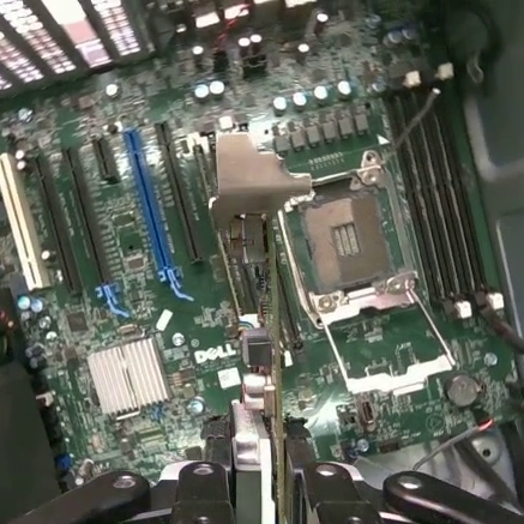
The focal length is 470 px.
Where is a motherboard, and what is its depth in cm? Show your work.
Position in the image: (327, 176)
Edge pixels: (16, 301), (478, 190)
Size in pixels = sqrt((478 - 16)^2 + (301 - 190)^2) = 475 px
True size: about 30.4 cm
Depth = focal length * true size / size in pixels = 470 * 30.4 / 475 = 30.1 cm
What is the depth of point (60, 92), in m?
0.299
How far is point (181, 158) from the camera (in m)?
0.299
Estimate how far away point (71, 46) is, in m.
0.260
